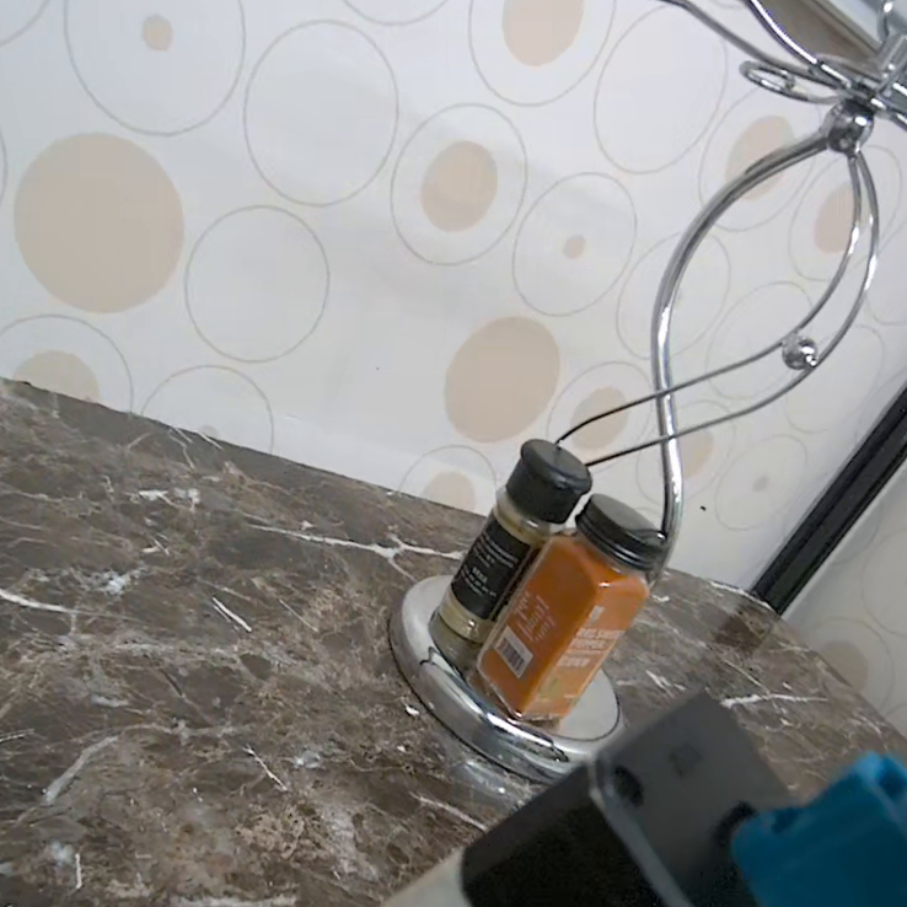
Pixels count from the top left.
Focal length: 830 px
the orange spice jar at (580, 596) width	2.1 inches
